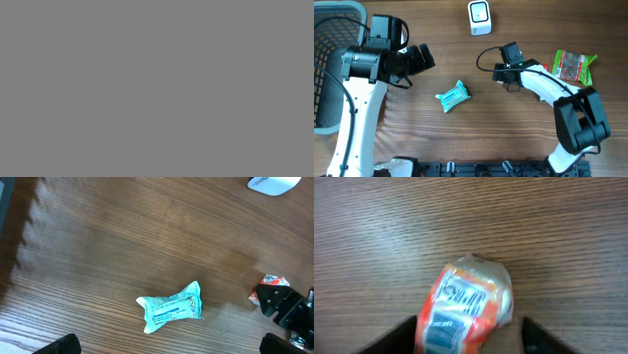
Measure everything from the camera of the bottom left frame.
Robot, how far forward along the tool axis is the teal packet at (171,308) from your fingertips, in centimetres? 20.4 centimetres
